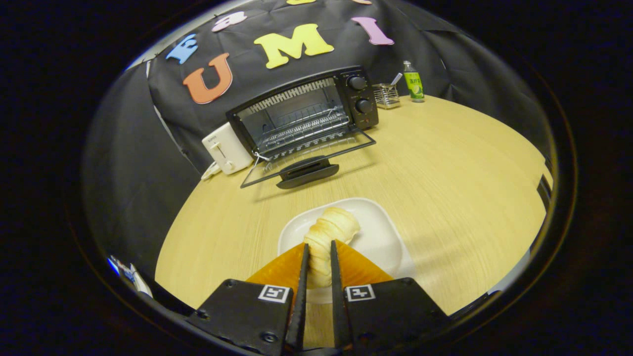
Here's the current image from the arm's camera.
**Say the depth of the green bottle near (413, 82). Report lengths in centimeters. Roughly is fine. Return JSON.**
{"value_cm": 38}

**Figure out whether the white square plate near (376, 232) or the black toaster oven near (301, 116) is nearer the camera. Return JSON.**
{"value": "white square plate"}

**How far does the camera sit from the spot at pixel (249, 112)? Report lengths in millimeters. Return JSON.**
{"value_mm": 316}

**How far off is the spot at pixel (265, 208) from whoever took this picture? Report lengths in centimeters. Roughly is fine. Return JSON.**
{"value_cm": 28}

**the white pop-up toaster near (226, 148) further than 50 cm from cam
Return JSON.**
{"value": false}

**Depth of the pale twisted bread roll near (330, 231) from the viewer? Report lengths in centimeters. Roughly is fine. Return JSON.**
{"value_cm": 15}

